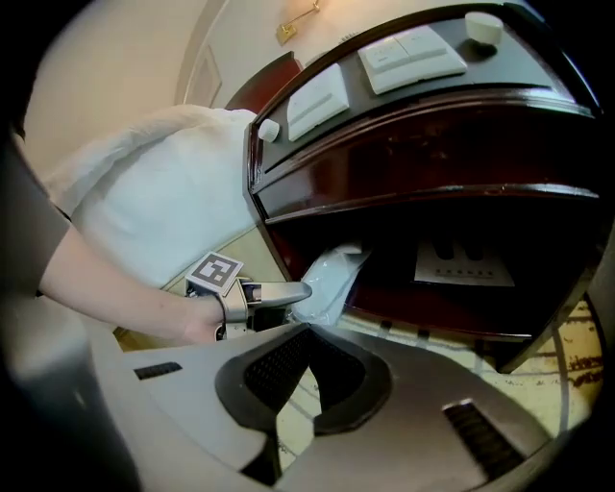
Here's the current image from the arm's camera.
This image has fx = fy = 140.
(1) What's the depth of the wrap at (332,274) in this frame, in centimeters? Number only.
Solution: 27.2
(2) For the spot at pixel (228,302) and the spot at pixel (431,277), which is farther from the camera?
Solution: spot at pixel (431,277)
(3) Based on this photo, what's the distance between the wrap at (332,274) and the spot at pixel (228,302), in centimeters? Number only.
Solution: 18.2
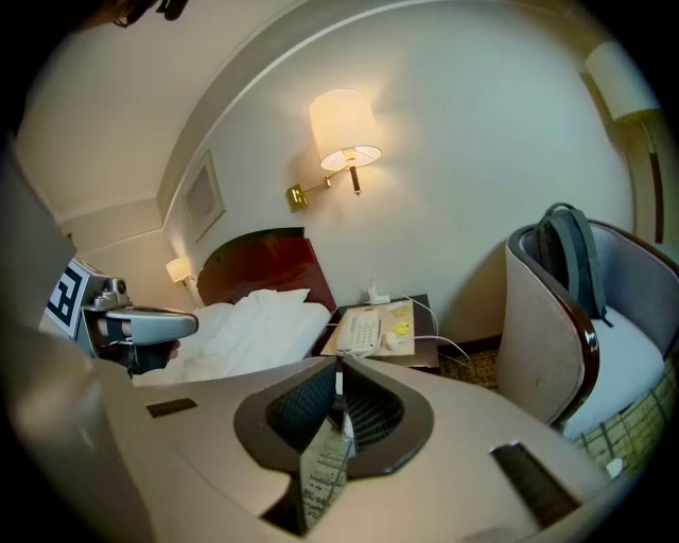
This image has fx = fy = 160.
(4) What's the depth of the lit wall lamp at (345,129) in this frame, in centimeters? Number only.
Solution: 43.4
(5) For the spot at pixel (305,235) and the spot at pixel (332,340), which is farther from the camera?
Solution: spot at pixel (305,235)
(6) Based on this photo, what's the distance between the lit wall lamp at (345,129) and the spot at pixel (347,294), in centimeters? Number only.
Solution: 79.0
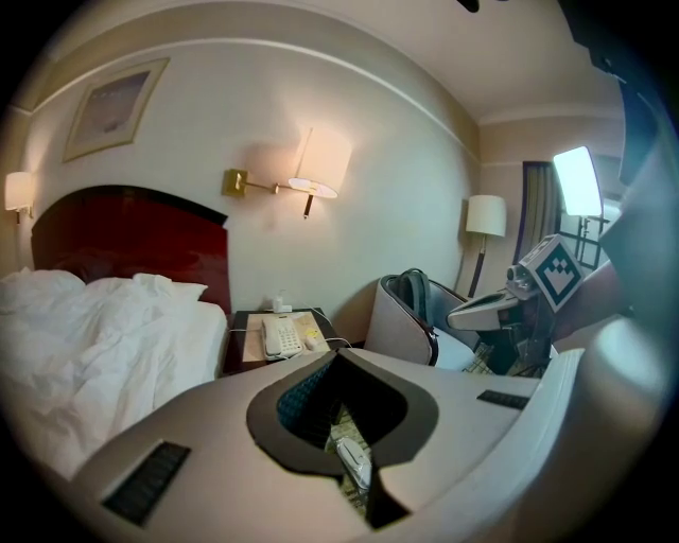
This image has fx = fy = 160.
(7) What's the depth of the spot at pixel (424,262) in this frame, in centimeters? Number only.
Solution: 137.9
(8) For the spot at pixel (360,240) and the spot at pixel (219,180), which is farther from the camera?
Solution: spot at pixel (360,240)
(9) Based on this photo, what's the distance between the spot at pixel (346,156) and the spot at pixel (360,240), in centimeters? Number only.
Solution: 51.6
